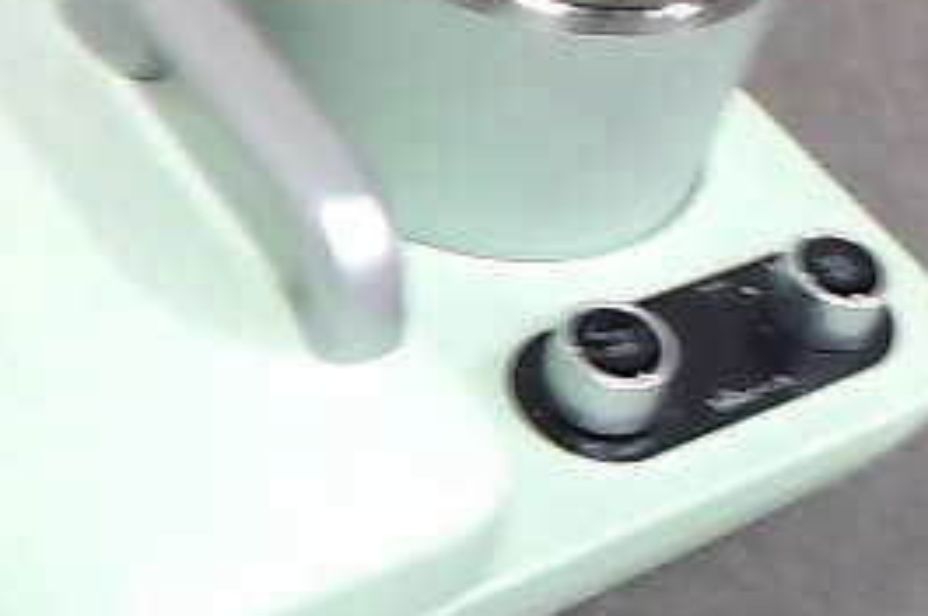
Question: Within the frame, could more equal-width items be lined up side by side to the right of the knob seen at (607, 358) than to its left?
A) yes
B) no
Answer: B)

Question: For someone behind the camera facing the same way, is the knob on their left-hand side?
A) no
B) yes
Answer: A)

